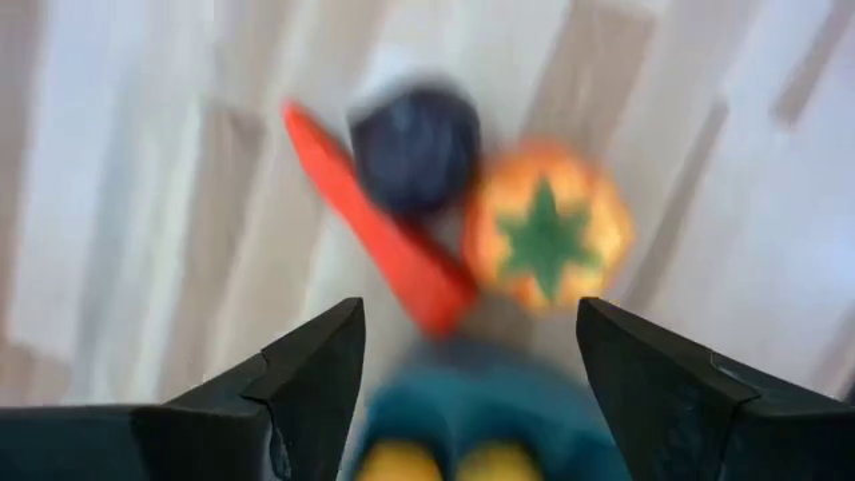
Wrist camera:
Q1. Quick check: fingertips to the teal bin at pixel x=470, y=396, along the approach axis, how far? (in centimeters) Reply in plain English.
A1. Counting only the direction the gripper points, the teal bin at pixel x=470, y=396 is ahead of the jaw tips by 12.3 centimeters.

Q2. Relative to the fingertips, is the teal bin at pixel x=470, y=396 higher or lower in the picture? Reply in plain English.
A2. The teal bin at pixel x=470, y=396 is lower in the picture.

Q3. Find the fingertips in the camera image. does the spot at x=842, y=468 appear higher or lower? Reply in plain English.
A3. In the camera image, the spot at x=842, y=468 appears lower than the fingertips.

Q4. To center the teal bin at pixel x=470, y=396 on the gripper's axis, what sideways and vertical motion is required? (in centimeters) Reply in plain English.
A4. Aligning the claw with the teal bin at pixel x=470, y=396 in gripper coordinates takes 1.4 centimeters right and 12.3 centimeters down.

